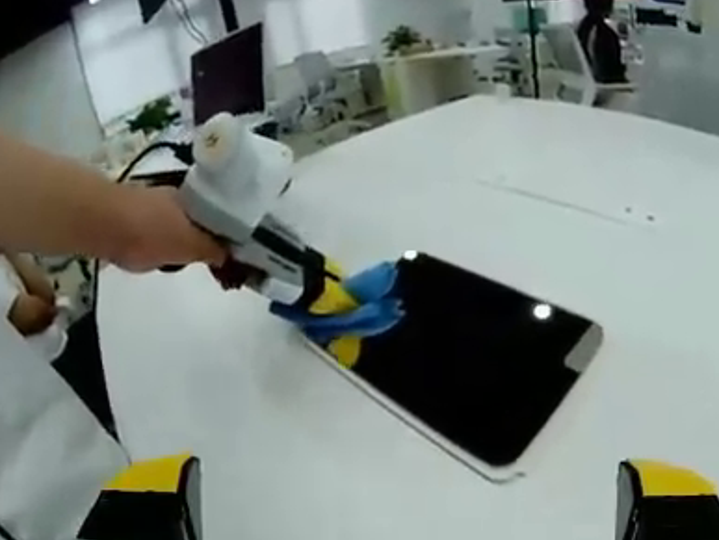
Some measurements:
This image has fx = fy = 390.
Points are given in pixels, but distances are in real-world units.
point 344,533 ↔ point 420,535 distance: 0.046 meters
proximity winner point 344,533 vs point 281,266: Point 344,533
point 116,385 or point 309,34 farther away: Point 309,34
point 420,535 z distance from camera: 0.186 meters
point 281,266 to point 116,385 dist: 0.252 meters
